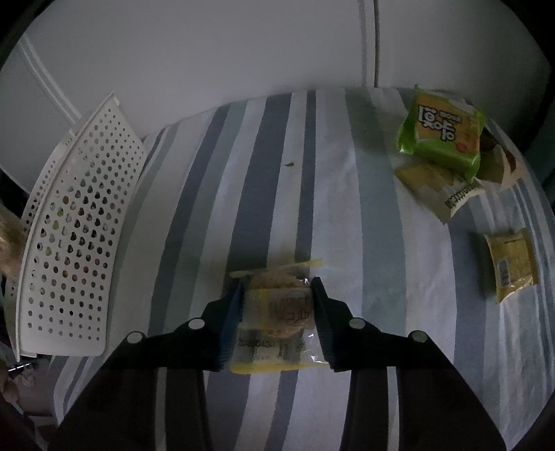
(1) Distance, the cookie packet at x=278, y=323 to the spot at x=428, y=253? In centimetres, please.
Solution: 10.5 centimetres
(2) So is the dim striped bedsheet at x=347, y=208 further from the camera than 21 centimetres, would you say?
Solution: no
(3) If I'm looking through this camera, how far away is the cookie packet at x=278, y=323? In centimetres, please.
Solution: 9.4 centimetres
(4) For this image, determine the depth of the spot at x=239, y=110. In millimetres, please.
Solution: 223 millimetres
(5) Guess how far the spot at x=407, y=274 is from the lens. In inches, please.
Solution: 4.5 inches
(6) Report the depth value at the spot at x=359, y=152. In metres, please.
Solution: 0.162 metres
